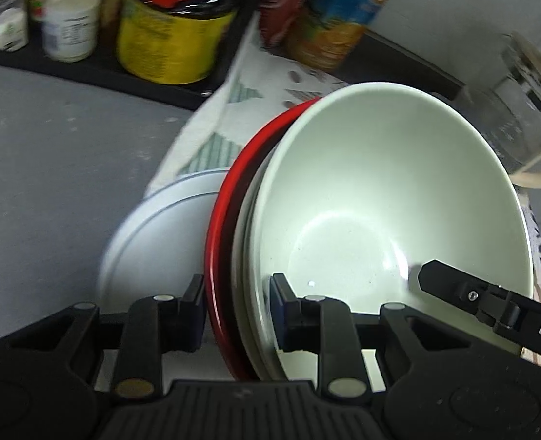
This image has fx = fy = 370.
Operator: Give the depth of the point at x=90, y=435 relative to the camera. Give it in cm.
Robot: 4.6 cm
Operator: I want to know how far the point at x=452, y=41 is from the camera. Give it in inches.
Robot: 18.1 in
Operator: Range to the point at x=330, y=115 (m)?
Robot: 0.153 m
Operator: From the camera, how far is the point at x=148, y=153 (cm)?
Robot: 29.3 cm
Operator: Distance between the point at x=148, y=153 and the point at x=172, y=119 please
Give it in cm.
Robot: 4.5 cm
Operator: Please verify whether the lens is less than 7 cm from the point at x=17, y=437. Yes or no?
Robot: yes
